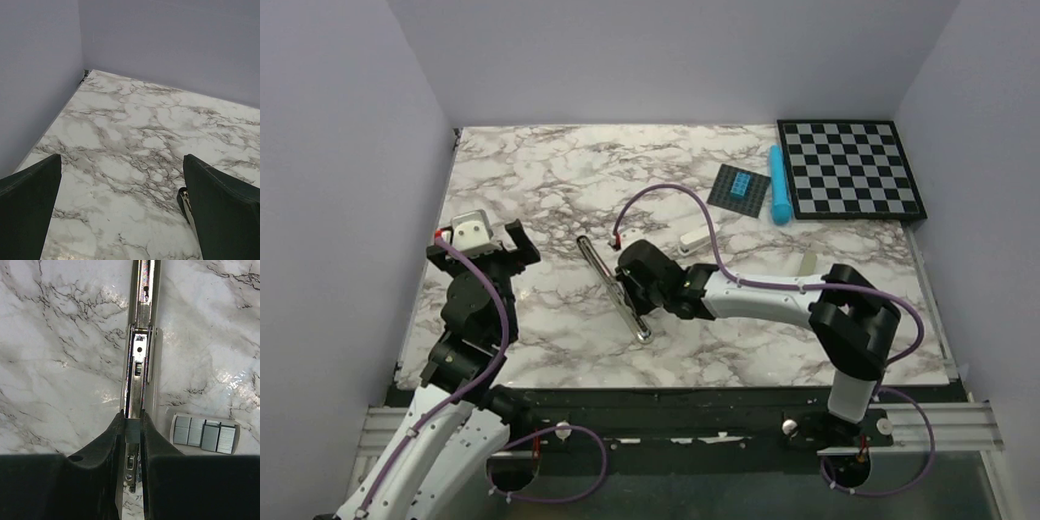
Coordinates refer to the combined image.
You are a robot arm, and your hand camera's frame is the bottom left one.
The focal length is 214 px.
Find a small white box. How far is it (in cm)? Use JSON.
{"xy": [205, 434], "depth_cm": 18.8}
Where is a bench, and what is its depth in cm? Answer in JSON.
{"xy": [33, 341], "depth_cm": 20.9}
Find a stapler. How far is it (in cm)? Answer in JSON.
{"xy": [140, 363], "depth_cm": 17.2}
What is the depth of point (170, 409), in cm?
19.9
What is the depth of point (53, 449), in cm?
22.1
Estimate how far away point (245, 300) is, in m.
0.179
